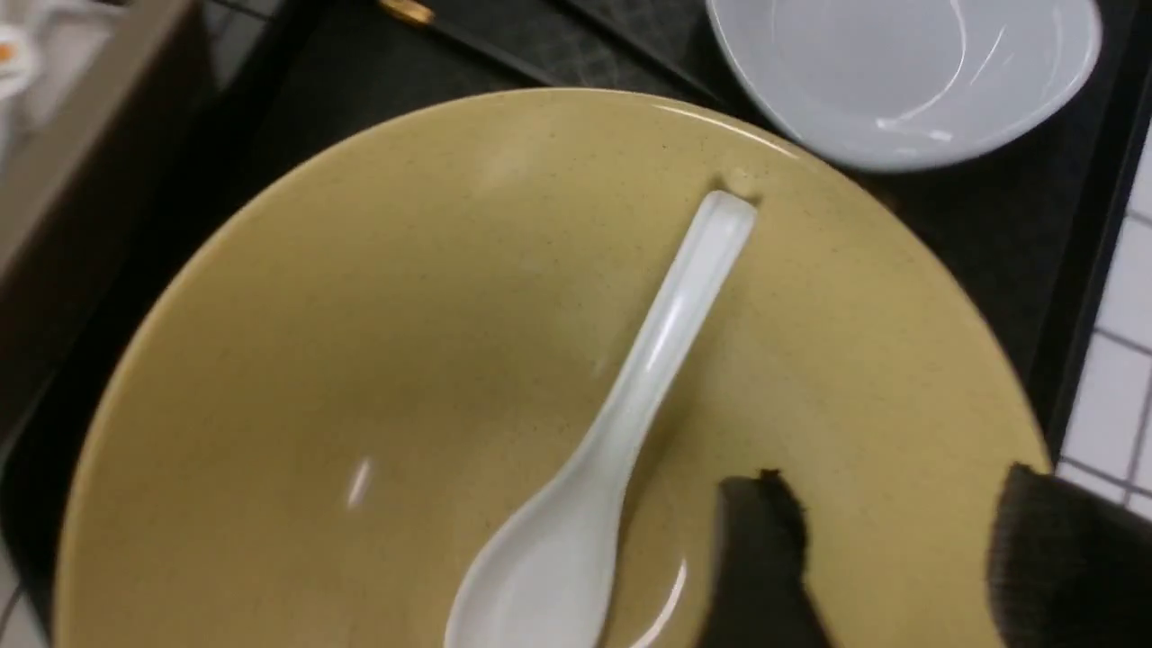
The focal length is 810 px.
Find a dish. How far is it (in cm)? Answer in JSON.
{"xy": [902, 84], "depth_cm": 31.2}
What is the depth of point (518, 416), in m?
0.274
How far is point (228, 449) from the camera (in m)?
0.224
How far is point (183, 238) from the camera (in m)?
0.296
